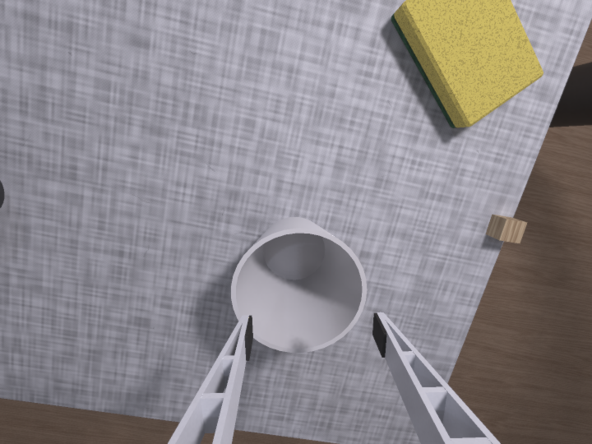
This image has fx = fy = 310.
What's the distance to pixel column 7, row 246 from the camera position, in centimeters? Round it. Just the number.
27
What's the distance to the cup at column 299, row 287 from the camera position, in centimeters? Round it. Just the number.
27
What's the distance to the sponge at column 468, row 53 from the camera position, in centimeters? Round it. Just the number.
22
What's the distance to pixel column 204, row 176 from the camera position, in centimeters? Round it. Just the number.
26
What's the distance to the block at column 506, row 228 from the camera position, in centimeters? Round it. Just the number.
26
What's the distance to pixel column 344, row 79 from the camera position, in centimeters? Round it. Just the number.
25
